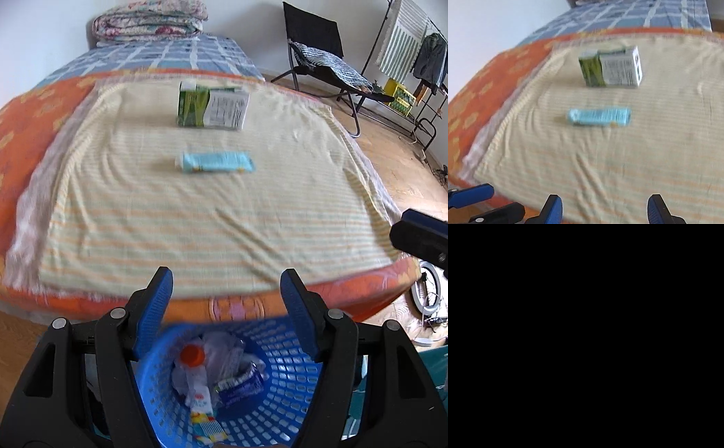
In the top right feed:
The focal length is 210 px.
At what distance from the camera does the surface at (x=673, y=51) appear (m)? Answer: 0.438 meters
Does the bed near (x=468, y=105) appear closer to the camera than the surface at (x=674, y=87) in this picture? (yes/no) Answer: No
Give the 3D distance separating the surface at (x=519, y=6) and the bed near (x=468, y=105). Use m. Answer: 0.779 meters
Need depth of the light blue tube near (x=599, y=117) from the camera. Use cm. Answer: 32.9 centimeters
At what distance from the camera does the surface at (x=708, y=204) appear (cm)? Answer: 18.5 centimeters
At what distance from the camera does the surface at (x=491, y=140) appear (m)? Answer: 0.396 meters
